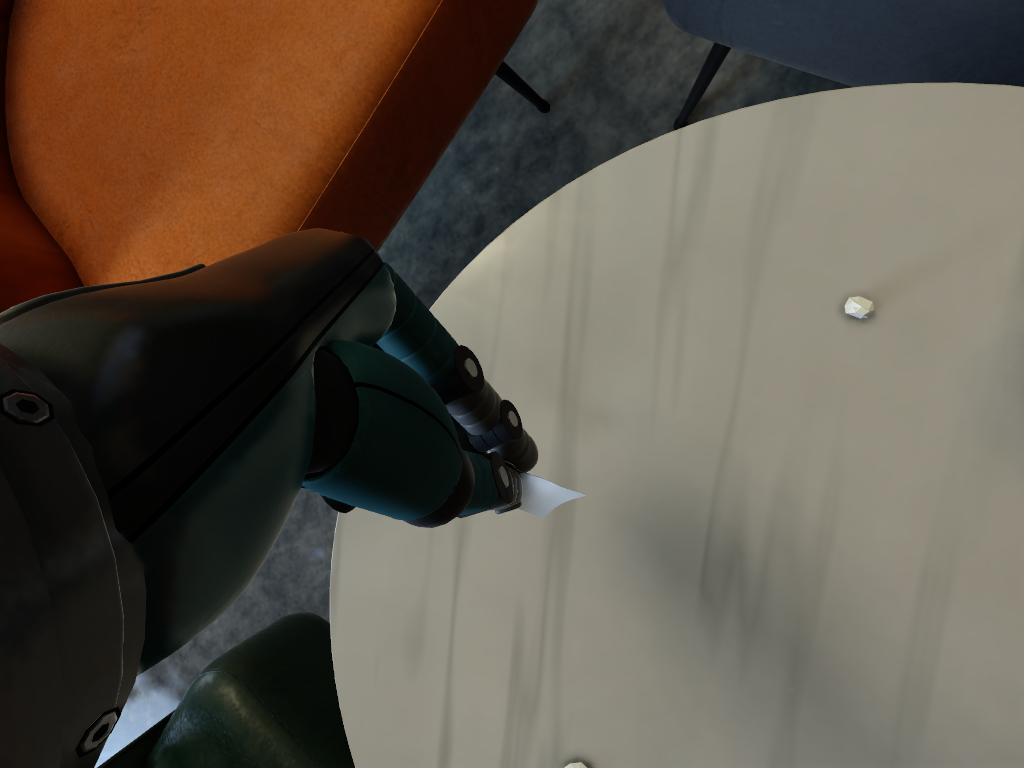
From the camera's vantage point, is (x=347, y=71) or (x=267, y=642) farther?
(x=267, y=642)

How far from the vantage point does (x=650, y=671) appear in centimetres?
29.4

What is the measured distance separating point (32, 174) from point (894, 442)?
0.91 m

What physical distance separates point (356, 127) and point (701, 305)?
42.8 centimetres

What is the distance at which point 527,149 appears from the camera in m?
0.87

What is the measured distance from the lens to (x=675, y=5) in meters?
0.56

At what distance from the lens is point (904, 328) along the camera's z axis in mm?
260

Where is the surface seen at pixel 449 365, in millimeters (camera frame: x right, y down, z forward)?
(-18, -5, 153)

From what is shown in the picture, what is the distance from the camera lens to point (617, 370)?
297 mm

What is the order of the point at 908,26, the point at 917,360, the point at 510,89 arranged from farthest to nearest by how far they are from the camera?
the point at 510,89, the point at 908,26, the point at 917,360

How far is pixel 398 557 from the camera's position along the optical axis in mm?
334

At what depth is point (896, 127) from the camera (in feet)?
0.85

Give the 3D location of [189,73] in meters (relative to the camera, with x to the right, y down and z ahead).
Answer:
(-0.349, -0.336, 0.563)

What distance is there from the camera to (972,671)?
0.834 feet

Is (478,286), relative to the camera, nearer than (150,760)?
Yes

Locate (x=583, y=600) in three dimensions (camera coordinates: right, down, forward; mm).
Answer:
(42, 126, 303)

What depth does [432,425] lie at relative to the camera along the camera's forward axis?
103 mm

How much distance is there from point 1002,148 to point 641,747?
14.21 inches

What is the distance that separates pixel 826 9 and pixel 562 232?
385 mm

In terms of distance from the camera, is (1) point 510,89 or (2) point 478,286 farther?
(1) point 510,89

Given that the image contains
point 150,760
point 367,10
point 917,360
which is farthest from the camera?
point 150,760

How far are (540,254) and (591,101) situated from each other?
669mm

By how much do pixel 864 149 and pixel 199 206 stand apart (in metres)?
0.60
